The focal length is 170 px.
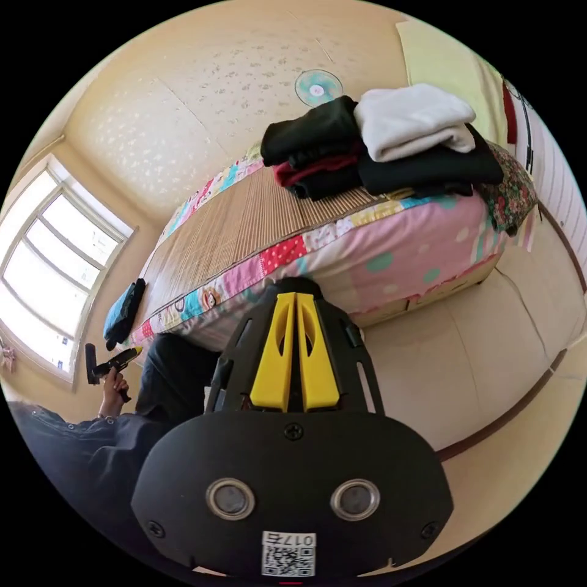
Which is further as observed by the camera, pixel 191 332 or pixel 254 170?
pixel 254 170

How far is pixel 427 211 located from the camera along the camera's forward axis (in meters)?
0.25

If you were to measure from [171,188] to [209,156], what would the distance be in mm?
564

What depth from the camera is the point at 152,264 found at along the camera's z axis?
3.251 ft

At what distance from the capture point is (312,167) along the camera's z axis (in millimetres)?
318

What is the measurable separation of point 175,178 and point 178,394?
1992mm

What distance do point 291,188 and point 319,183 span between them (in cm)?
12.6

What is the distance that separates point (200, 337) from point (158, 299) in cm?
29.8

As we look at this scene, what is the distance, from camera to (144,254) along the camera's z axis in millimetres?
1463

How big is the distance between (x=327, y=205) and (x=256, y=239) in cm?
19.6

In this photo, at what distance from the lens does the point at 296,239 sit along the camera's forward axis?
1.158ft

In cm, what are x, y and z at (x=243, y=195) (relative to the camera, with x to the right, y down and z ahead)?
(-22.5, -48.0, 67.9)

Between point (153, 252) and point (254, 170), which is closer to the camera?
point (254, 170)

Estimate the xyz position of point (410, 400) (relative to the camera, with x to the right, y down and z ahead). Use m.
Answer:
(0.517, 0.437, 0.568)

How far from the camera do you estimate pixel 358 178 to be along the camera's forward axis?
0.33 meters

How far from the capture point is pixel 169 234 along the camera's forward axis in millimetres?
1111

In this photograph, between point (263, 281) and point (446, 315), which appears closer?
point (263, 281)

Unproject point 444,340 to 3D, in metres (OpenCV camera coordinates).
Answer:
(0.698, 0.184, 0.590)

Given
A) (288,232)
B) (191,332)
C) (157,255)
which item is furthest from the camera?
(157,255)

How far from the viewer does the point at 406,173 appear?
219 mm

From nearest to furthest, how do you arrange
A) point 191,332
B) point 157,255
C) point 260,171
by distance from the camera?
point 191,332 < point 260,171 < point 157,255

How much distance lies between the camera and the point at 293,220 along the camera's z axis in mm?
387

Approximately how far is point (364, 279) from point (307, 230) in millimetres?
184
